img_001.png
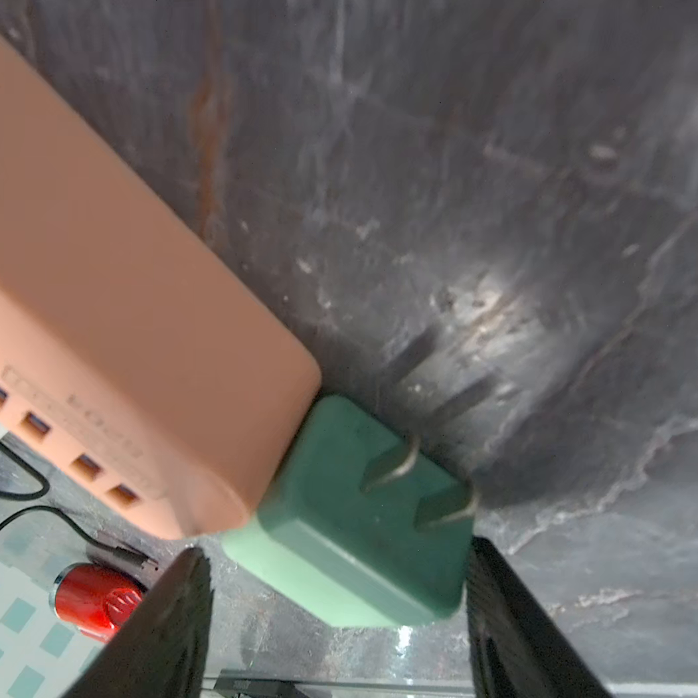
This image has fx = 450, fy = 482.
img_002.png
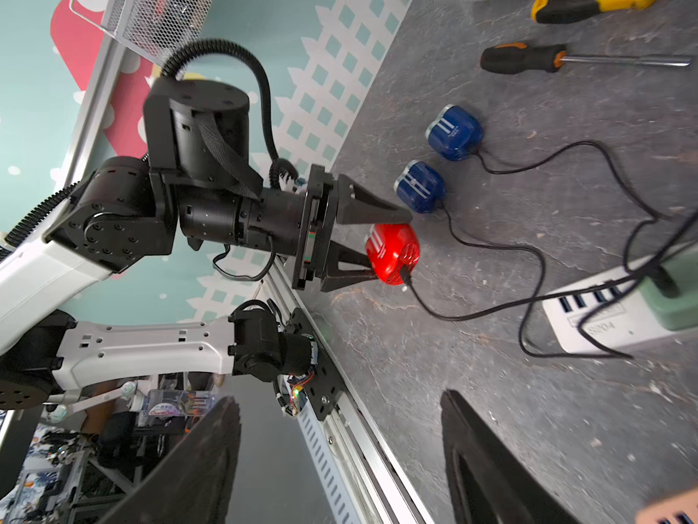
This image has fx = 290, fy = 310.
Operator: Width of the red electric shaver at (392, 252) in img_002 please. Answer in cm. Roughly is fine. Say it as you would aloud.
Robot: five centimetres
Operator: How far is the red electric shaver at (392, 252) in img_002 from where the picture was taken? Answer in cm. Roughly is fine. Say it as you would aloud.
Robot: twenty-seven centimetres
